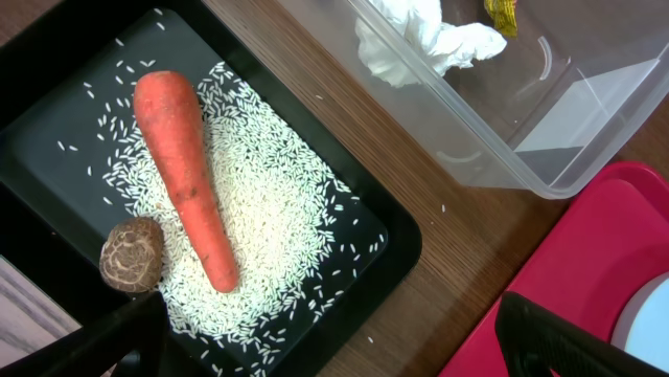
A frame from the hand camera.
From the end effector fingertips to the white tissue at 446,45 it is 8.4 in.
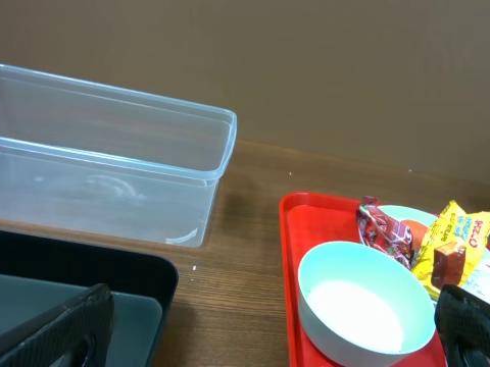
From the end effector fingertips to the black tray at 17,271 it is 11.0 in.
